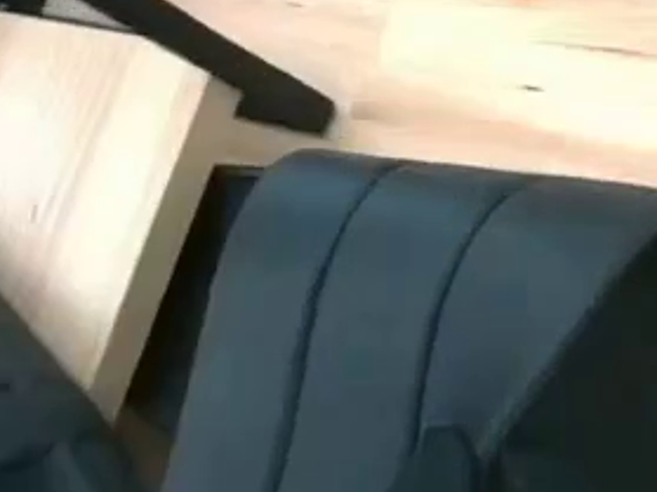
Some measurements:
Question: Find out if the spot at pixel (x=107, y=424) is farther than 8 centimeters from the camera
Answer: Yes

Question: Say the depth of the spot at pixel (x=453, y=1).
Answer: About 22.1 centimeters

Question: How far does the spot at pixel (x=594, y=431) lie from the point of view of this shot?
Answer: About 11.3 centimeters

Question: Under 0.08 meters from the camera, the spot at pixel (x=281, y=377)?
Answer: No

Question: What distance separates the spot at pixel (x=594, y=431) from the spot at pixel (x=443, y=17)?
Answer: About 14.3 centimeters

